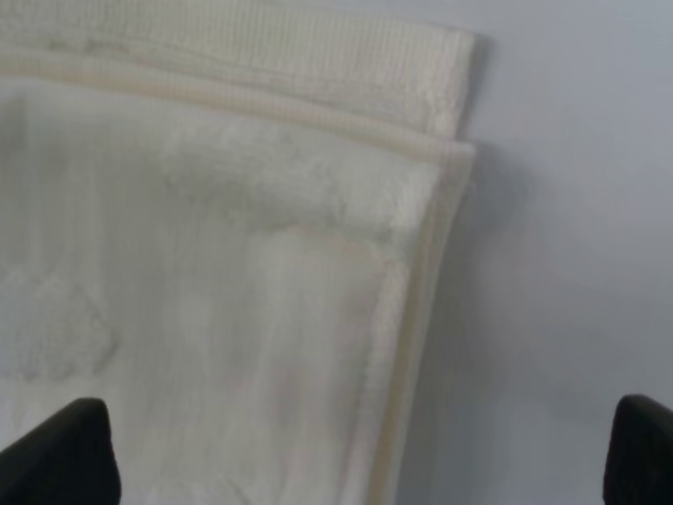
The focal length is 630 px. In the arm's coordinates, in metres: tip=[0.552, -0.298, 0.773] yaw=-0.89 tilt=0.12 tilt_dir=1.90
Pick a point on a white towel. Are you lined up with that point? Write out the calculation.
White towel: pixel (242, 239)
Where the gripper would land: (370, 341)
Gap right in the picture ~ -0.031 m
Gap up in the picture ~ 0.022 m
Picture right, in the arm's axes = (cos(yaw), sin(yaw)) = (cos(-0.89), sin(-0.89)) = (0.629, -0.777)
Picture up, in the arm's axes = (-sin(yaw), cos(yaw)) = (0.777, 0.629)
Move = gap right * picture right + gap up * picture up = -0.031 * (0.629, -0.777) + 0.022 * (0.777, 0.629) = (-0.002, 0.038) m
New position = tip + move = (0.552, -0.298) + (-0.002, 0.038) = (0.550, -0.260) m
Distance to move = sqrt((-0.002)**2 + 0.038**2) = 0.038 m
Lined up (within 0.02 m)? 0.038 >= 0.02, so no
